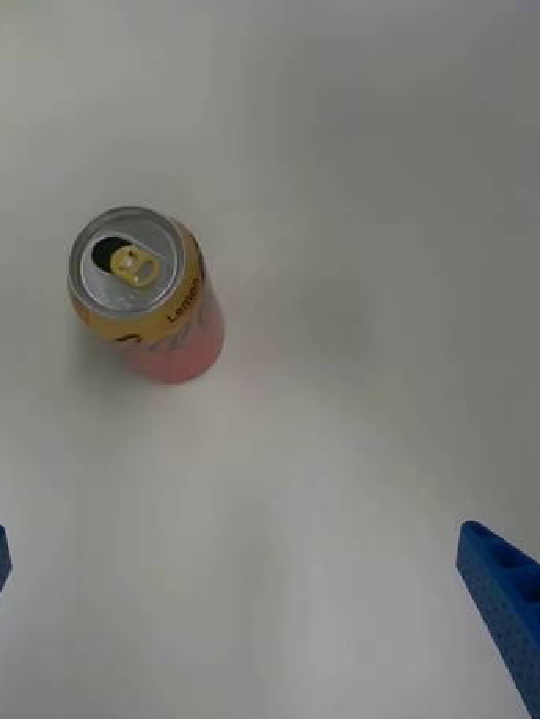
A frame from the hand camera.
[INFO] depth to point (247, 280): 398 mm
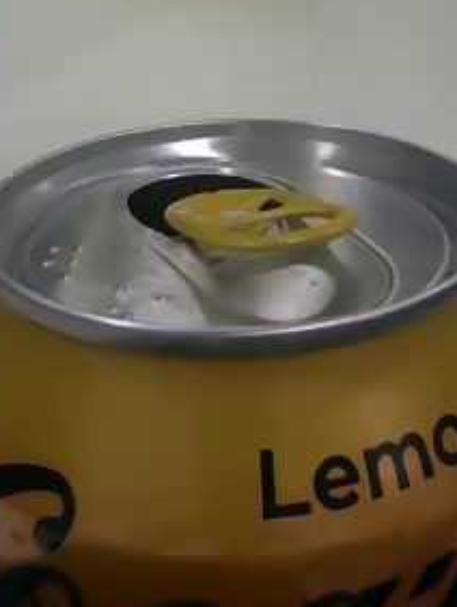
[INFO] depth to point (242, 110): 360 mm
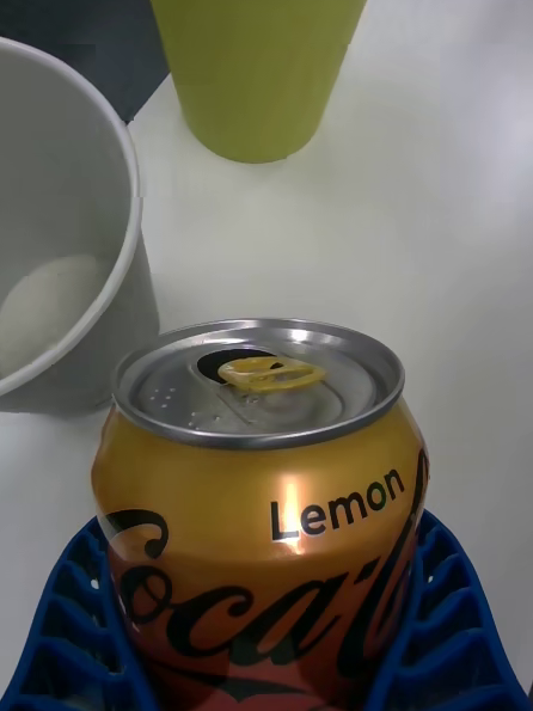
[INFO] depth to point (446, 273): 487 mm
